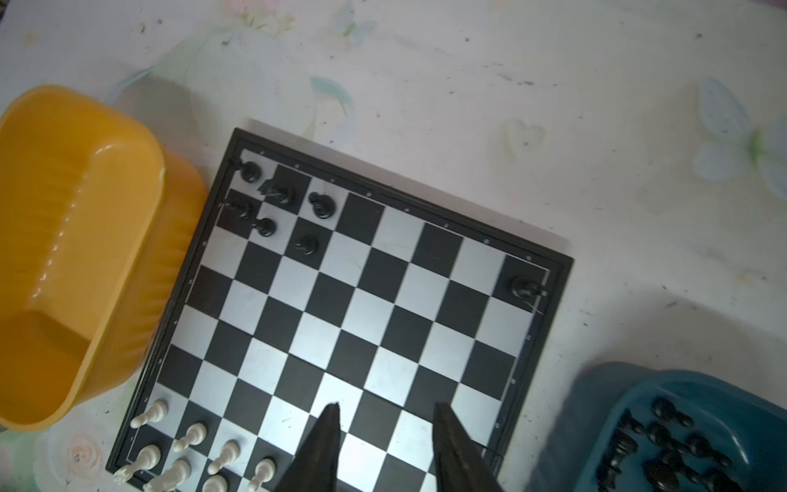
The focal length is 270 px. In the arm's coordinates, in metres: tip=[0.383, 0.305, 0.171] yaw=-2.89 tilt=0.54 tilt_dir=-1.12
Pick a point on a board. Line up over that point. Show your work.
Board: pixel (386, 323)
Where the gripper would land: (402, 334)
Error right in the image ≈ -0.012 m
Error up in the image ≈ 0.008 m
Image right, in the arm's axes = (cos(yaw), sin(yaw)) = (cos(-2.89), sin(-2.89)) = (-0.969, -0.249)
Image up, in the arm's axes = (-sin(yaw), cos(yaw)) = (0.249, -0.969)
Move = error right × image right + error up × image up = -0.012 × (-0.969, -0.249) + 0.008 × (0.249, -0.969) = (0.014, -0.005) m
Target = tip + move = (0.383, 0.305) + (0.014, -0.005) = (0.397, 0.300) m
Distance to move = √(0.014² + (-0.005)²) = 0.015 m
Lined up before moving (within 0.02 m)? 0.015 < 0.02, so yes
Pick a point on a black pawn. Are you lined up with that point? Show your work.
Black pawn: pixel (324, 206)
Where the gripper would land: (402, 334)
Error right in the image ≈ -0.065 m
Error up in the image ≈ 0.102 m
Image right, in the arm's axes = (cos(yaw), sin(yaw)) = (cos(-2.89), sin(-2.89)) = (-0.969, -0.249)
Image up, in the arm's axes = (-sin(yaw), cos(yaw)) = (0.249, -0.969)
Move = error right × image right + error up × image up = -0.065 × (-0.969, -0.249) + 0.102 × (0.249, -0.969) = (0.088, -0.083) m
Target = tip + move = (0.383, 0.305) + (0.088, -0.083) = (0.471, 0.222) m
Distance to move = √(0.088² + (-0.083)²) = 0.121 m
Lined up (within 0.02 m)? 0.121 ≥ 0.02, so no
